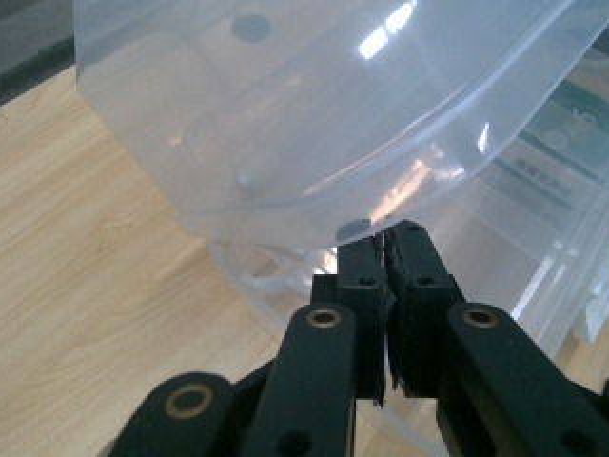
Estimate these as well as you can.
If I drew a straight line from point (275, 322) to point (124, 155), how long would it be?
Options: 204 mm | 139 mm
204 mm

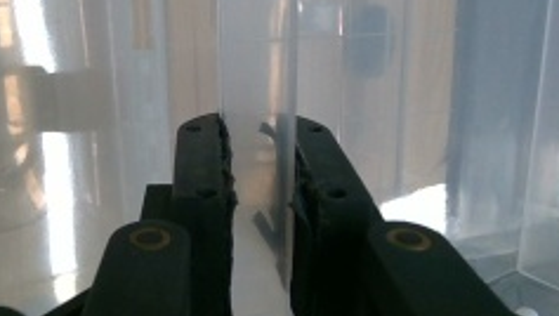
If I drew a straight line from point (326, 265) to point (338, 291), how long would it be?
5 mm

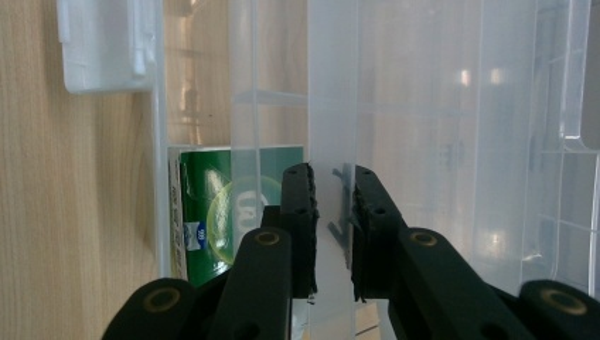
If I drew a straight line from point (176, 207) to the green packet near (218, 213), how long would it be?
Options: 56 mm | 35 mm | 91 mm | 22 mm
22 mm

